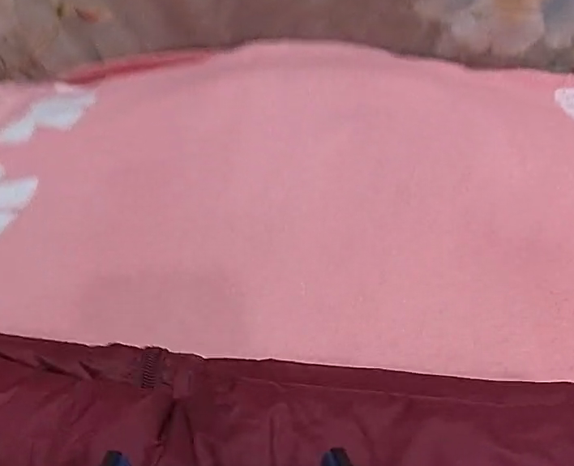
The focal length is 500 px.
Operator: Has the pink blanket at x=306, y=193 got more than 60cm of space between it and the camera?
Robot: No
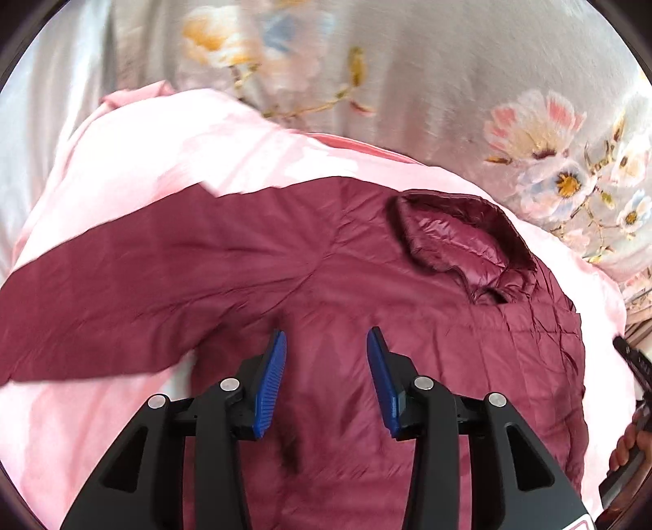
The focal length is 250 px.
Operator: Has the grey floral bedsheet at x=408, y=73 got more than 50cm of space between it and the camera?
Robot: No
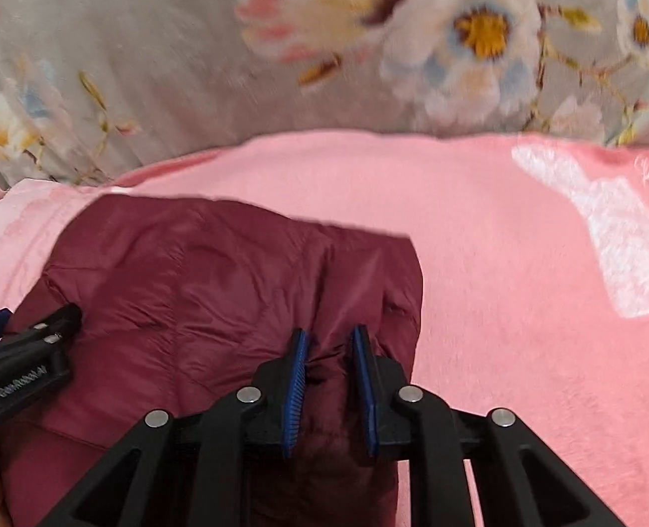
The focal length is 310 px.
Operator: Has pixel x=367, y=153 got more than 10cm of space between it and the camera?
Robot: Yes
